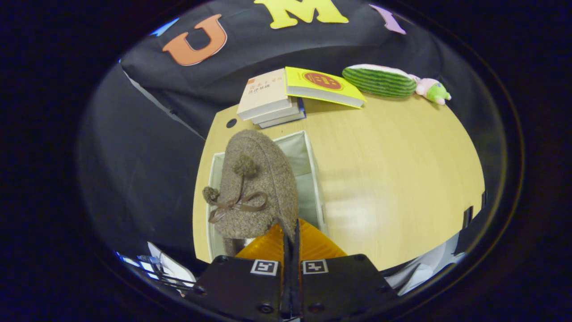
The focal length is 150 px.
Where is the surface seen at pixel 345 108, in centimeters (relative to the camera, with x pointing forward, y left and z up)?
(43.8, -18.5, 22.8)

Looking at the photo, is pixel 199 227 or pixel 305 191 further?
pixel 199 227

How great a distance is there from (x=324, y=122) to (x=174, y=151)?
80.9 cm

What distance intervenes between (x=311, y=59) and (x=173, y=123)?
83.3cm

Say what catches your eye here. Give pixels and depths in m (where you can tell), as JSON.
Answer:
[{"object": "small pink toy", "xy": [431, 89]}, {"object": "brown woolly shoe", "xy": [257, 187]}, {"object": "wooden table", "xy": [393, 178], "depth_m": 0.314}, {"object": "green striped plush", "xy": [380, 82], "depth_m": 0.343}, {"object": "yellow book", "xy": [324, 86], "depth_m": 0.375}, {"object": "open white storage box", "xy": [308, 166]}]

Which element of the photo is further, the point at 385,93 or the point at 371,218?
the point at 385,93

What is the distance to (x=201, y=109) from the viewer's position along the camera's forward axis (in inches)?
26.95

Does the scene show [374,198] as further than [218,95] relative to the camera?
No

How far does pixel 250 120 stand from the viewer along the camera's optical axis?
1.776 ft

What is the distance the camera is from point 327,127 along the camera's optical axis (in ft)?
1.404

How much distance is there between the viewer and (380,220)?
28.6 centimetres

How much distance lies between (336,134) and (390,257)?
43.0 cm

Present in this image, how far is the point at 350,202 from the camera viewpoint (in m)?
0.328

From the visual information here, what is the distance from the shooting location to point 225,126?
1.902 feet

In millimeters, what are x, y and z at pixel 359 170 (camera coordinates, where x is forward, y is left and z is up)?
(350, -178, -11)

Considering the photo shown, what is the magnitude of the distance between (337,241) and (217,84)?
0.867 meters

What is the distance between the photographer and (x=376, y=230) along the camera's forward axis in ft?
0.913

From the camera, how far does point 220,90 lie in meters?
0.588
